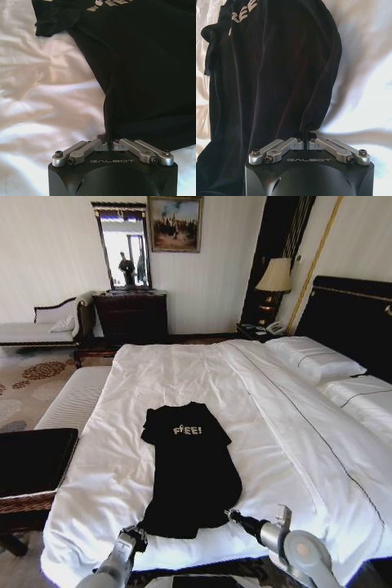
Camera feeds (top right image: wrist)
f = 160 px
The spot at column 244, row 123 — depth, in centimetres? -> 30.8
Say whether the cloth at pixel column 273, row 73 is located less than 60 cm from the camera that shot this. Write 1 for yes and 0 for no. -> 1
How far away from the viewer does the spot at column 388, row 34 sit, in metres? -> 0.173
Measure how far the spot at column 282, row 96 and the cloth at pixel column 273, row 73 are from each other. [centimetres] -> 4.6
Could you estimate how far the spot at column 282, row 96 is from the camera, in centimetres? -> 24.1
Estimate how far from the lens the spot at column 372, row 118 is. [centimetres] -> 17.5
